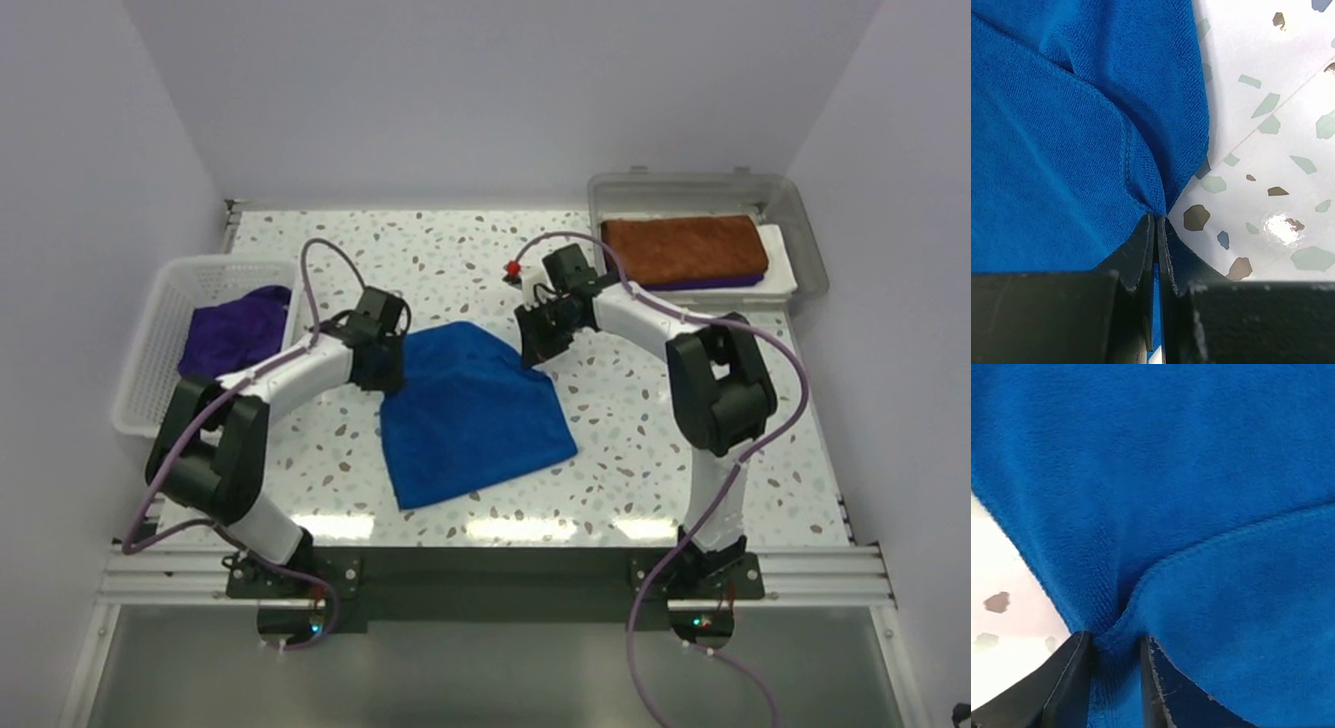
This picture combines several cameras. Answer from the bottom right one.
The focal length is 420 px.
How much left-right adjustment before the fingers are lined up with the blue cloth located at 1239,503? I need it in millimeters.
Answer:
right 47
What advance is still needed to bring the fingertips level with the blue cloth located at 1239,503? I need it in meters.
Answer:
0.043
